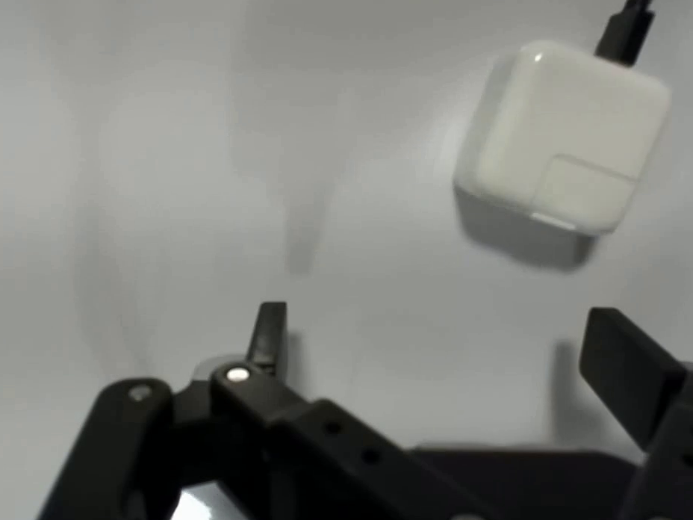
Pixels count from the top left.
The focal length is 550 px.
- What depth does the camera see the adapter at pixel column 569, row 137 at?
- 5.8 inches.
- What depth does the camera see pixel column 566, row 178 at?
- 5.9 inches.
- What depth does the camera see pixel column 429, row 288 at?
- 7.3 inches.
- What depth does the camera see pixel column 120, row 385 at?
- 4.2 inches.
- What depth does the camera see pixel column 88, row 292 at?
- 7.0 inches.
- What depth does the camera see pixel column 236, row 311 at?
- 7.2 inches.
